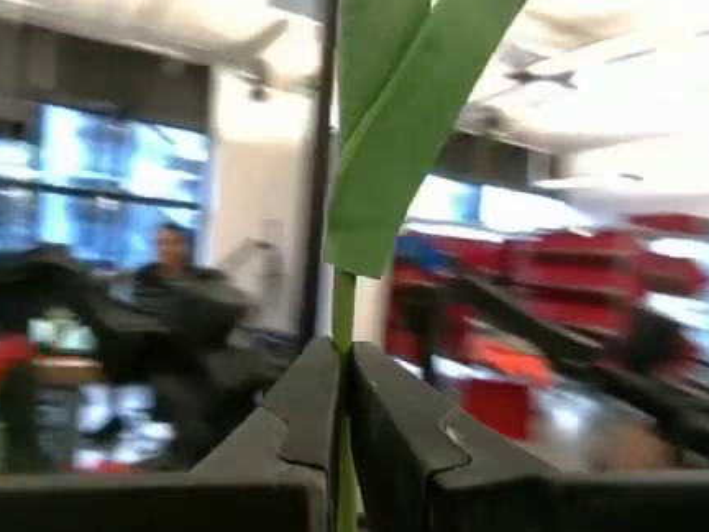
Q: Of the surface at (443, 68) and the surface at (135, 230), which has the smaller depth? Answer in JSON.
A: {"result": "surface at (443, 68)"}
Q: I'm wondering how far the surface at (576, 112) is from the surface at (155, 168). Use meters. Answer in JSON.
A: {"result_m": 3.58}
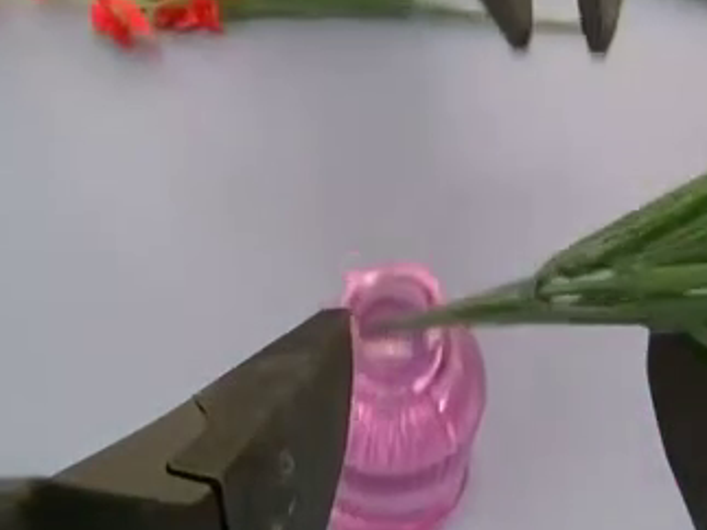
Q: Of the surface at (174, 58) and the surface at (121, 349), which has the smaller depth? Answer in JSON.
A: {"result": "surface at (121, 349)"}
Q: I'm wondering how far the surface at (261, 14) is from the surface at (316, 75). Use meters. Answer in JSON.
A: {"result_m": 0.07}
